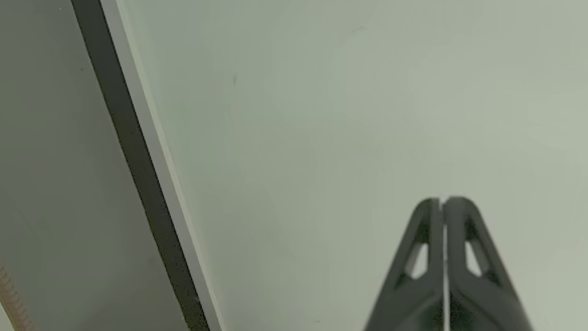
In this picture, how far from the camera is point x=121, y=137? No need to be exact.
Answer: 83 centimeters.
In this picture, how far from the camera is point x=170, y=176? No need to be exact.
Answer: 84 centimeters.
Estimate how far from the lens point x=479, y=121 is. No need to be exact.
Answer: 66 centimeters.
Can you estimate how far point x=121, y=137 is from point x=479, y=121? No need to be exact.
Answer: 54 centimeters.
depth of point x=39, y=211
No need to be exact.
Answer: 70 centimeters.
